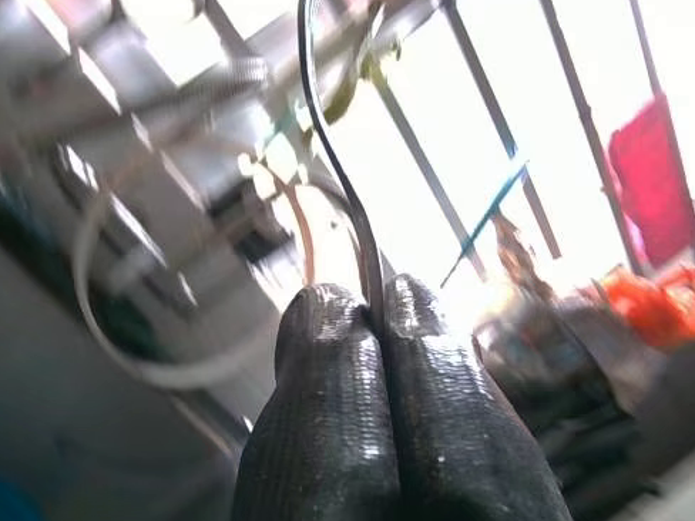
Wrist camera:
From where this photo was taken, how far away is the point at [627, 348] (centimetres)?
55.2
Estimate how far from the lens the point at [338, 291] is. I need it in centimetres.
8.7
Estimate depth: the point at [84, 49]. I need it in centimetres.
47.2
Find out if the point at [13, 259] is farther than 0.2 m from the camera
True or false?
True
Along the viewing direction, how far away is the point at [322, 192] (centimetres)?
54.0
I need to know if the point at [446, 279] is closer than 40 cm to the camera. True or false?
False
